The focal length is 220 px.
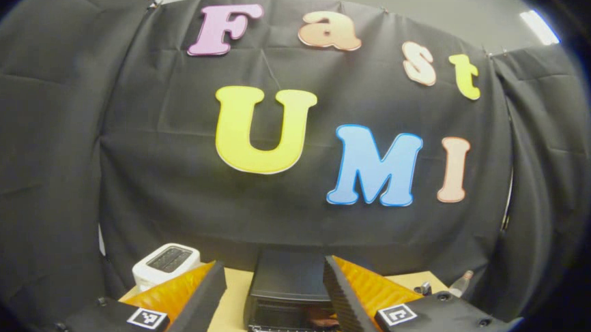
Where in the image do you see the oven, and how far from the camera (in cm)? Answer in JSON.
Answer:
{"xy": [286, 282], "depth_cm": 47.1}

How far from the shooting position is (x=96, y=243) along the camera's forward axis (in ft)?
1.88

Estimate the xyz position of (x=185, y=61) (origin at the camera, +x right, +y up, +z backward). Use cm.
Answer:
(-42.2, 47.9, -69.2)

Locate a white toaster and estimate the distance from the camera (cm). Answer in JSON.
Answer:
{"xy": [166, 262], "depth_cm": 48.8}

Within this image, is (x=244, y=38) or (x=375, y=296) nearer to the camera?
(x=375, y=296)

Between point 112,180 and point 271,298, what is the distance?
2.599 ft

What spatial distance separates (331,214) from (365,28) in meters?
0.89

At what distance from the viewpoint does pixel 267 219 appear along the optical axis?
750 millimetres

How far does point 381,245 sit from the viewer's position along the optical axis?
0.79m

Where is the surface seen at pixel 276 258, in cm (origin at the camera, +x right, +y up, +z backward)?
(-5.1, -31.3, -59.5)

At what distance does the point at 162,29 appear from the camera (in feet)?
2.17

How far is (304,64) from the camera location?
0.74 m

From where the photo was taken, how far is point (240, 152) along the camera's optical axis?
28.65 inches

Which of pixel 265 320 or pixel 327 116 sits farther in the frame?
pixel 327 116

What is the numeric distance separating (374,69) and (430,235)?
32.75 inches

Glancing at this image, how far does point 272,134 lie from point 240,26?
550mm

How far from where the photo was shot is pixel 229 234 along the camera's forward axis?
2.433ft

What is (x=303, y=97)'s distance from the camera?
2.436 ft

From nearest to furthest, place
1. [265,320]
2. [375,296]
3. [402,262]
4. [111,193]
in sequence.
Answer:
[375,296], [265,320], [111,193], [402,262]
